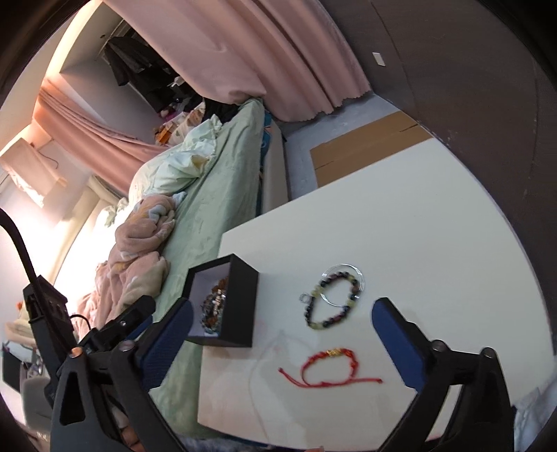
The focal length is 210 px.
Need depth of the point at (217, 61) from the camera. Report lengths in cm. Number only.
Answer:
100.5
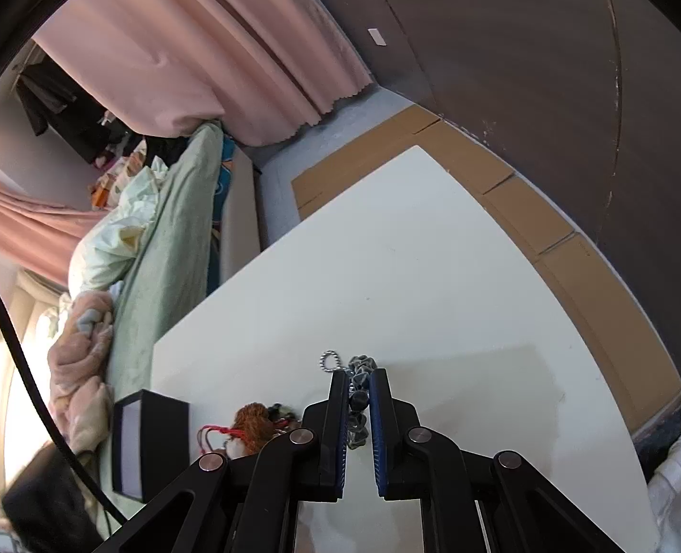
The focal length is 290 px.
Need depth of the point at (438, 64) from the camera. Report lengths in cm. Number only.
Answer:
67.5
